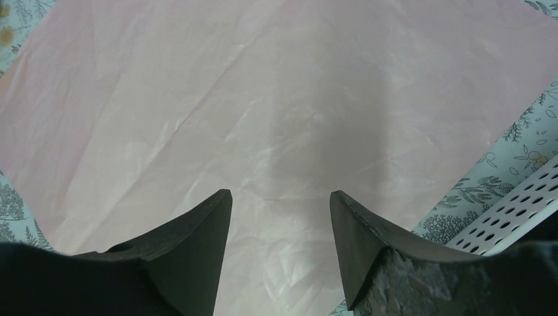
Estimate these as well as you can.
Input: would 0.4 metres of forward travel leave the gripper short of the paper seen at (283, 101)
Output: No.
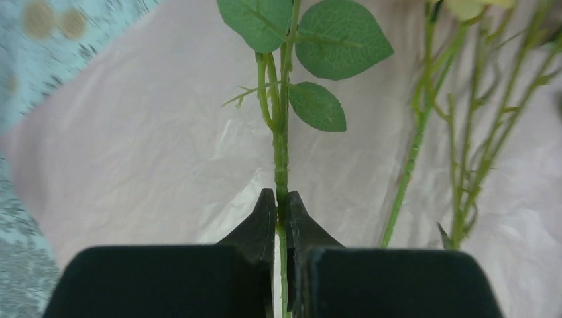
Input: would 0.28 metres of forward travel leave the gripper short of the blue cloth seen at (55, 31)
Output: No.
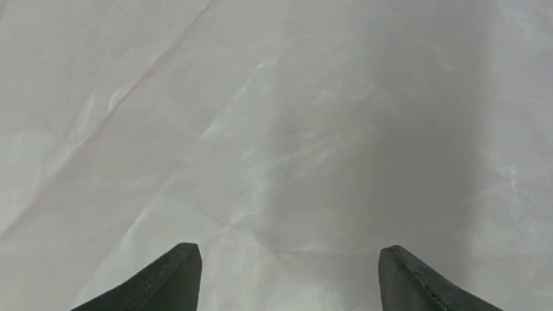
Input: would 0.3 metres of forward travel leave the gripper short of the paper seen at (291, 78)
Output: No.
